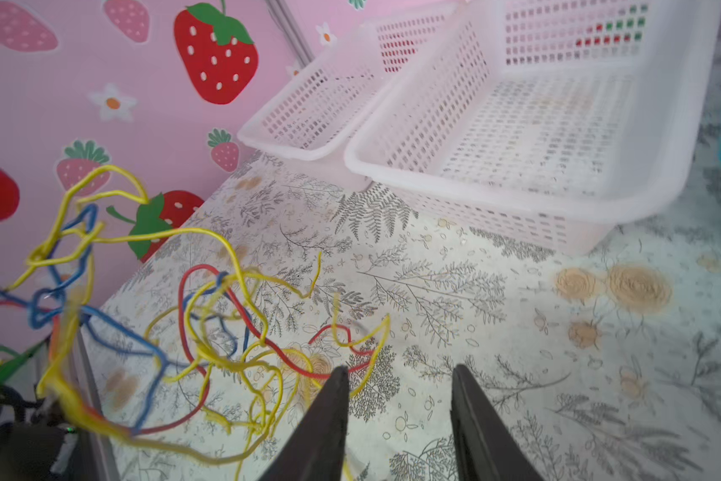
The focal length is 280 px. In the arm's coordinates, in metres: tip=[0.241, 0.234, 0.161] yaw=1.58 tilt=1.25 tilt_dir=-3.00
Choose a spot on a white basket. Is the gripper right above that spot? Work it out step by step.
White basket: at (529, 133)
Spot straight below the gripper: (478, 446)
Error right in the picture ≈ 0.124 m
Error up in the picture ≈ 0.285 m
Picture right, in the arm's axes = (cos(yaw), sin(yaw)) = (cos(1.58), sin(1.58)) = (-0.009, 1.000)
Picture up, in the arm's axes = (-sin(yaw), cos(yaw)) = (-1.000, -0.009)
Move = error right * picture right + error up * picture up = 0.124 * (-0.009, 1.000) + 0.285 * (-1.000, -0.009) = (-0.286, 0.121) m
Goal = tip + move = (0.241, 0.234) + (-0.286, 0.121) = (-0.045, 0.355) m
Distance to move = sqrt((-0.286)^2 + 0.121^2) = 0.311 m
Lined up (within 0.02 m)? 0.311 >= 0.02, so no
